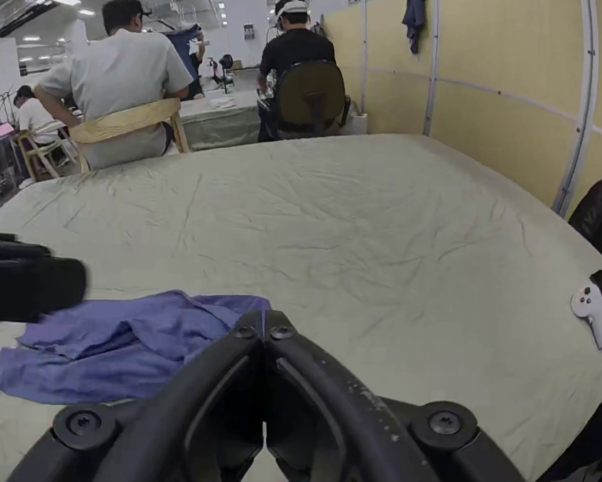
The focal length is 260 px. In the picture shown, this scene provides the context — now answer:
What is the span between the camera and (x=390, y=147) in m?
0.92

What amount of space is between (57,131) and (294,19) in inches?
123.97

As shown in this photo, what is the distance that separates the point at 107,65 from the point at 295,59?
0.97 metres

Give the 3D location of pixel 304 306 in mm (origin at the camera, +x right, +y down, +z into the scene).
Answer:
(7, 96, 380)

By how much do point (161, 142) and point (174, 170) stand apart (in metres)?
0.33

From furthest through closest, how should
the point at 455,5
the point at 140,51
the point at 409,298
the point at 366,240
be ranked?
the point at 455,5 > the point at 140,51 > the point at 366,240 > the point at 409,298

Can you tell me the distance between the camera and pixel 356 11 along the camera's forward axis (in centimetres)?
178.1

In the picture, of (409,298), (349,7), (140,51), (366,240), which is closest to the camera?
(409,298)

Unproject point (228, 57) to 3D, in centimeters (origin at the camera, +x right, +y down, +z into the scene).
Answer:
(-145.1, -379.4, 436.7)

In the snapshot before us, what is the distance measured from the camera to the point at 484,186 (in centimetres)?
65.1

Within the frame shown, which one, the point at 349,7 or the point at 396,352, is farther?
the point at 349,7

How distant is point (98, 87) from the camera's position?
2.171 feet

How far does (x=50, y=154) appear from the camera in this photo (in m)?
2.15

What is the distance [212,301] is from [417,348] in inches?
11.52

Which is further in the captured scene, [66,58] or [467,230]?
[66,58]

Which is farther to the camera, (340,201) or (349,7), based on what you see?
(349,7)

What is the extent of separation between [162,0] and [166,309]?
8.85 meters

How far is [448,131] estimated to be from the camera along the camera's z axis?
1.29 meters

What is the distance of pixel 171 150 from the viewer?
1.09 m

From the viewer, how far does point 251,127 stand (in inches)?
72.10

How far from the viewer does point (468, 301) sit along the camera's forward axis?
0.36 meters

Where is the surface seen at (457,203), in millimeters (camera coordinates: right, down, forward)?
(396, -78, 581)

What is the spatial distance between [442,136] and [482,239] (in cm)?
116.5
